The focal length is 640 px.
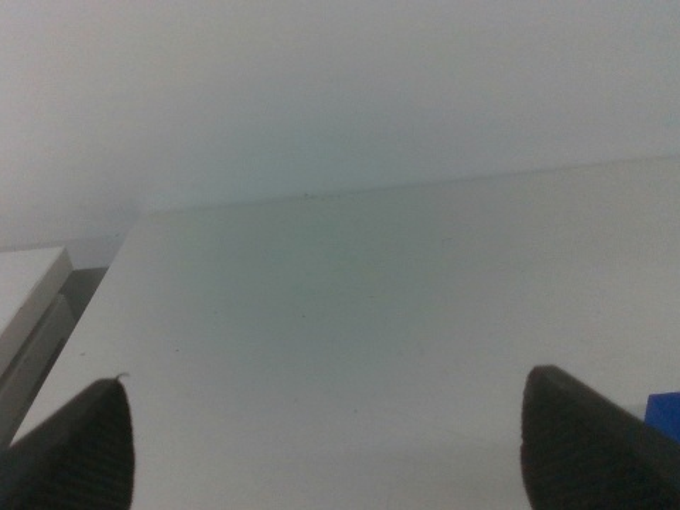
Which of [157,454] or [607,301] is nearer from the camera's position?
[157,454]

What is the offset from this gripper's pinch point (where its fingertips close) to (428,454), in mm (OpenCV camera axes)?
(48, 76, 222)

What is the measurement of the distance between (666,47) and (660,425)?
1.404ft

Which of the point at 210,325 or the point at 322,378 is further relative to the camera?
the point at 210,325

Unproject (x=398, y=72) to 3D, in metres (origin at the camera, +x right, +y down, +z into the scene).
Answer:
(0.053, -0.165, 0.585)

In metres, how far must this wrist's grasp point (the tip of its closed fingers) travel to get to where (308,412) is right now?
0.266

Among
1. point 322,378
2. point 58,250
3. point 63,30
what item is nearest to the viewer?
point 322,378

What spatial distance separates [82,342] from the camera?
18.27 inches

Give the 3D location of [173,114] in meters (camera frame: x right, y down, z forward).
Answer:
(-0.156, -0.133, 0.598)

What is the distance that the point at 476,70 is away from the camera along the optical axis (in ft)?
1.925

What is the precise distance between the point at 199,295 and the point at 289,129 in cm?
19.5

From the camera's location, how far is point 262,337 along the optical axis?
446 mm

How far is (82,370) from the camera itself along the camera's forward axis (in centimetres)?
43.5

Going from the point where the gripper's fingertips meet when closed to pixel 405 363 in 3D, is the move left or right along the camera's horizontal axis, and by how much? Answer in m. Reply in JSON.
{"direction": "right", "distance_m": 0.043}

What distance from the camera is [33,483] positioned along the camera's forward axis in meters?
0.080

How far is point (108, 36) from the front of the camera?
56.0cm

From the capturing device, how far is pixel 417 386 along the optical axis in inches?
15.22

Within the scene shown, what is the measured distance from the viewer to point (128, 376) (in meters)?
0.425

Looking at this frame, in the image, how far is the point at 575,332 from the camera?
41.6 centimetres

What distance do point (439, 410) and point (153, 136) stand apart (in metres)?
0.392

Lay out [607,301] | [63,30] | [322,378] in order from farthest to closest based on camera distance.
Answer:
[63,30] > [607,301] > [322,378]

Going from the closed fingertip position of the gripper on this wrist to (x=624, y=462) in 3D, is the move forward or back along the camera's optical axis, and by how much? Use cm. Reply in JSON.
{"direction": "back", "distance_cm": 3.3}

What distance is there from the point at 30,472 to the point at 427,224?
501 mm

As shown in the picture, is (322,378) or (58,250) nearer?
(322,378)

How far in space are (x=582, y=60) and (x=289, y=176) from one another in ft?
0.941

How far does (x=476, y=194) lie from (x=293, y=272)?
0.655 ft

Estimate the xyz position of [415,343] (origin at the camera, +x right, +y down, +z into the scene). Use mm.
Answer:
(50, 58, 422)
